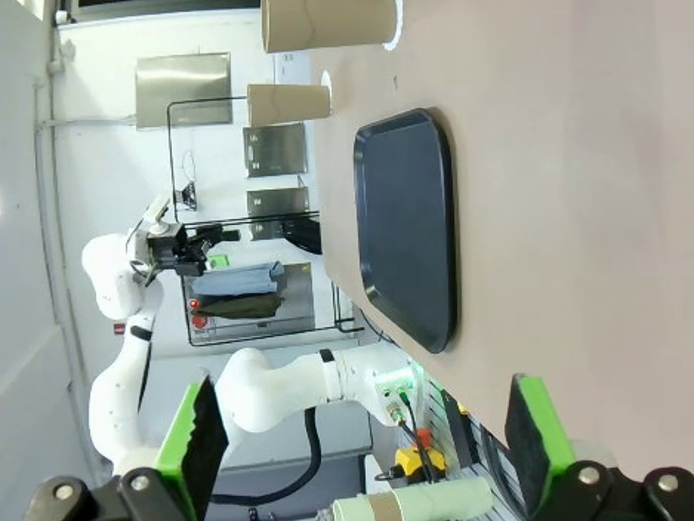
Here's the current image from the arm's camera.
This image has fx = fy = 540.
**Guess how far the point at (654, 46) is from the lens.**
roughly 0.24 meters

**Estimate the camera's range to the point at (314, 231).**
roughly 4.38 meters

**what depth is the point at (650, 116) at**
roughly 0.25 meters

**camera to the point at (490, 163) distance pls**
roughly 0.44 meters

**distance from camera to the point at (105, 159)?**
roughly 4.09 meters

